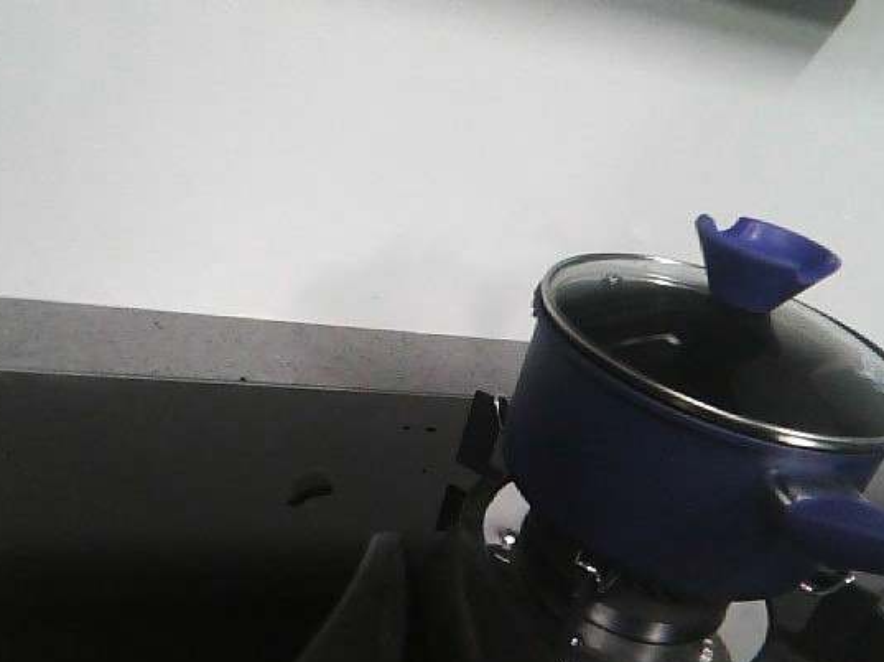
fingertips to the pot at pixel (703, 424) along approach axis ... 17cm
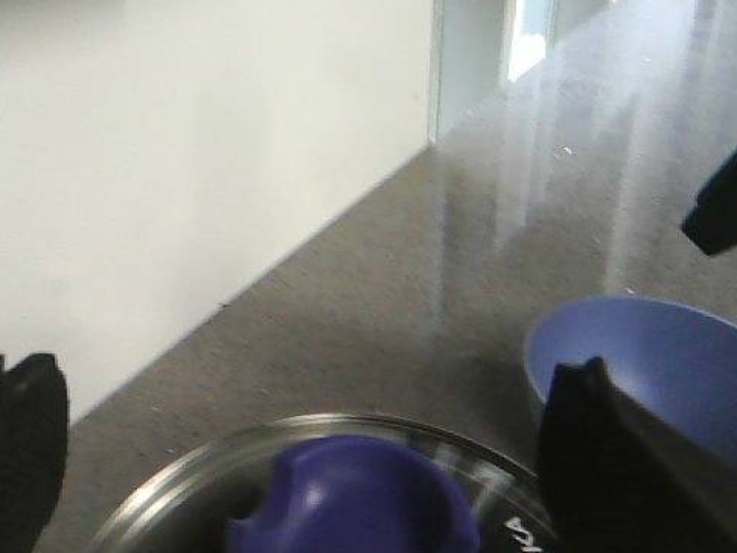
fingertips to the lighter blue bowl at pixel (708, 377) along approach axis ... 27cm
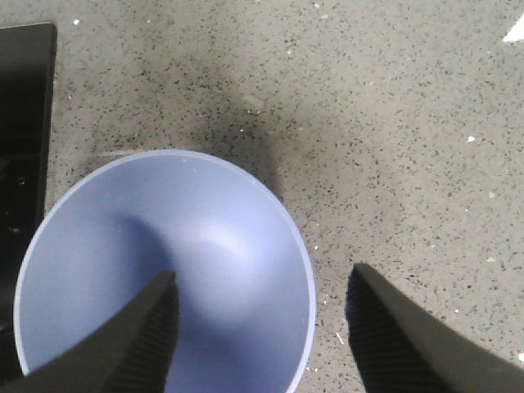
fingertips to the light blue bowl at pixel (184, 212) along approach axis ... 14cm
